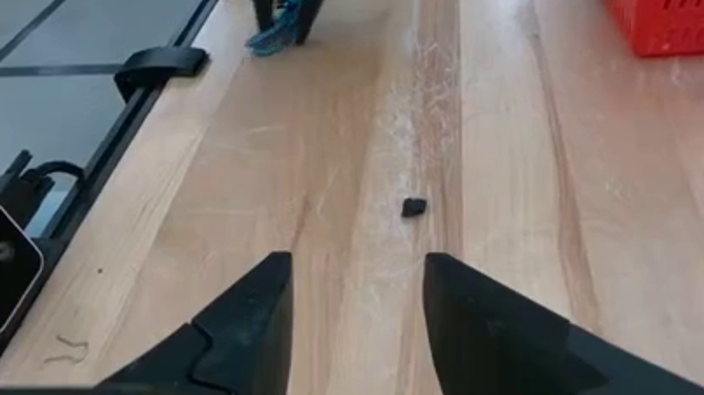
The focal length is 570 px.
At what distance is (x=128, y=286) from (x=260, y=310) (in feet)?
0.621

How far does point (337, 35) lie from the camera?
0.370 m

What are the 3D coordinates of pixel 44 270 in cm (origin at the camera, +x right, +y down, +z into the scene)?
(-14.2, 3.4, 25.1)

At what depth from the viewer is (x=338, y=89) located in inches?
12.91

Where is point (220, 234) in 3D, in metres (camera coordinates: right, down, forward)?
(-0.062, 0.017, 0.261)

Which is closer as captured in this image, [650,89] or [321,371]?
[321,371]

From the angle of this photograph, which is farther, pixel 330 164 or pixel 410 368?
pixel 330 164

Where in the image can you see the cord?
(284, 26)

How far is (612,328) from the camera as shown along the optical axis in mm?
211

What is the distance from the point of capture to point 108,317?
0.770 ft

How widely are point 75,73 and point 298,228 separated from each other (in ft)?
6.052

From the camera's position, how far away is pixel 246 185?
28.1cm

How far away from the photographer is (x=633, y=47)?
31.6 cm

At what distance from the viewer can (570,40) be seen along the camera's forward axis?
33.5 centimetres

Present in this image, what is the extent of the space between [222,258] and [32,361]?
88 mm

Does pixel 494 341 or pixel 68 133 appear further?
pixel 68 133

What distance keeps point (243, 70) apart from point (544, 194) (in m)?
0.198

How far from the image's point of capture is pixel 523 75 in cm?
31.7
